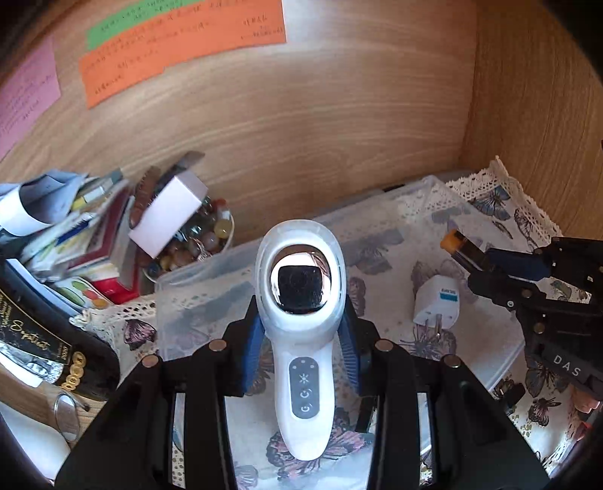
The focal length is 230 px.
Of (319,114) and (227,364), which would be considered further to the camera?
(319,114)

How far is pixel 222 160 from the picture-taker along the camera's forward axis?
0.757 feet

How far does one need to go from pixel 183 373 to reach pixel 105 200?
0.16 meters

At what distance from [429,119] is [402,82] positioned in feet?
0.27

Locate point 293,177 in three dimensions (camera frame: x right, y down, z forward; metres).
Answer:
(-0.011, -0.081, 0.277)

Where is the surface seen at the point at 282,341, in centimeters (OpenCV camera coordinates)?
(-0.9, 4.3, 9.4)

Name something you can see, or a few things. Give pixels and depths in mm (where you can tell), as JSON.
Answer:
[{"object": "lighter", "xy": [458, 244], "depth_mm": 141}, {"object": "clear plastic bin", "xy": [196, 279]}, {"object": "white plug adapter", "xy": [438, 303], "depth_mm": 145}, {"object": "wine bottle", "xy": [46, 340]}]

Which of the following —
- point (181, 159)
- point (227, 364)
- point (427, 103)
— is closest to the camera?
point (227, 364)

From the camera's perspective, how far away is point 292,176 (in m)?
0.28

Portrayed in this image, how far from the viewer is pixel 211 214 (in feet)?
0.72

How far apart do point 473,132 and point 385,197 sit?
0.980ft

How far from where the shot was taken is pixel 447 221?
0.832ft

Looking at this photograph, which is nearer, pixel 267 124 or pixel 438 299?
pixel 438 299

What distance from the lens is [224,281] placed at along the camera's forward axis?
0.20 metres

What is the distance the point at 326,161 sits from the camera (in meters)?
0.28

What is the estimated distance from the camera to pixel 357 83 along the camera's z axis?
0.709ft

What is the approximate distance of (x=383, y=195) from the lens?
0.18 meters

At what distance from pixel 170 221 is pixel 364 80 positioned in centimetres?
25.6
